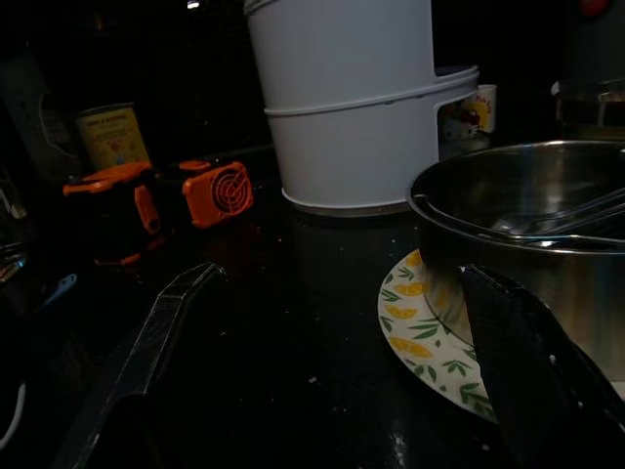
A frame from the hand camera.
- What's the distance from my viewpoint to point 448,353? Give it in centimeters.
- The depth is 19.8 centimeters.
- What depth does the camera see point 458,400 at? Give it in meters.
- Looks like 0.168 meters.
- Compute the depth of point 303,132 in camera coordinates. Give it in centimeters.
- It's 38.9 centimeters away.
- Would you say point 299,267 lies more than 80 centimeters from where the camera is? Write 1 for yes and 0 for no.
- 0
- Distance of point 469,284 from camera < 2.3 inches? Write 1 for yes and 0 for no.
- 0
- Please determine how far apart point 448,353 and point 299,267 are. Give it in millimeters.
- Around 155 millimeters.
